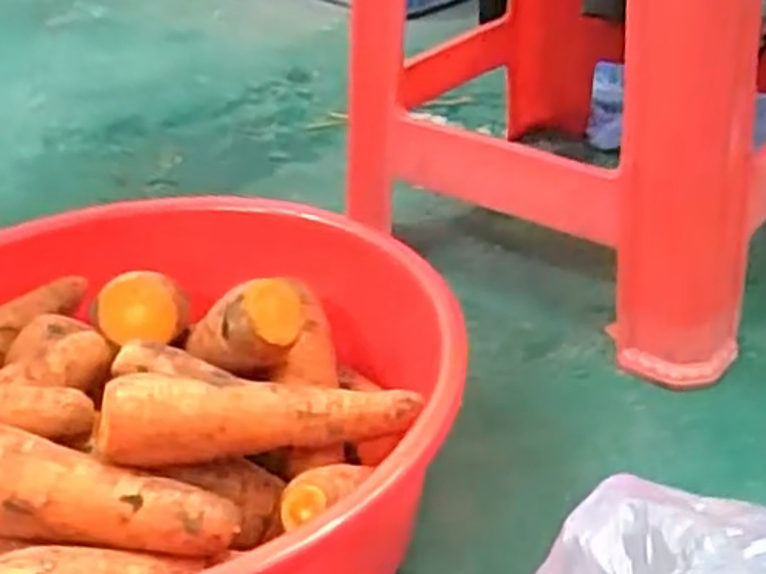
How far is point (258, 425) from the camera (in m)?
0.486
